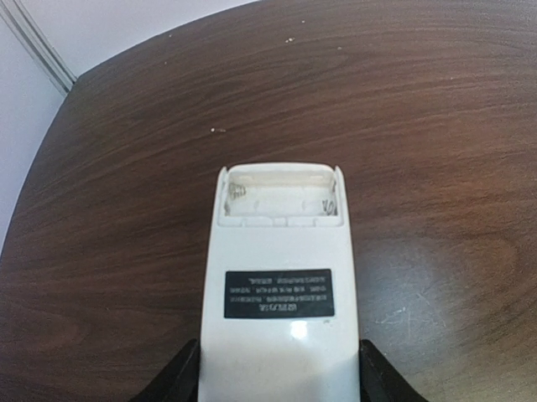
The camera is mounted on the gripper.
Judging from the image, the black label is about 4 cm long.
The distance from the camera to the black label is 9 cm.
